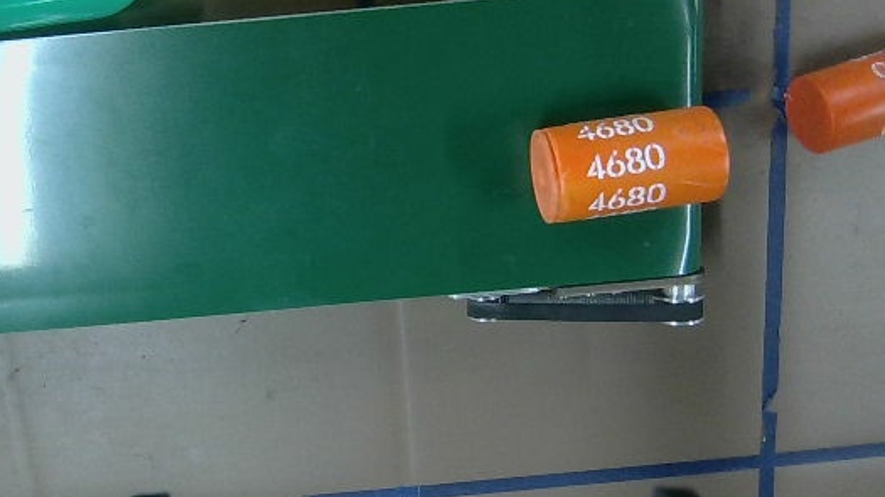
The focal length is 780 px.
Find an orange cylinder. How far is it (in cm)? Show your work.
Location: (636, 162)
Opposite edges: (533, 178), (727, 149)
Apparent size = sqrt((727 - 533)**2 + (178 - 149)**2) = 196 px
Real size ~ 8.9 cm
Distance = focal length * real size / apparent size = 780 * 8.9 / 196 = 35.4 cm
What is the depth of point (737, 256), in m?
0.484
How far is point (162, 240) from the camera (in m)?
0.399
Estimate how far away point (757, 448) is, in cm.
51.4
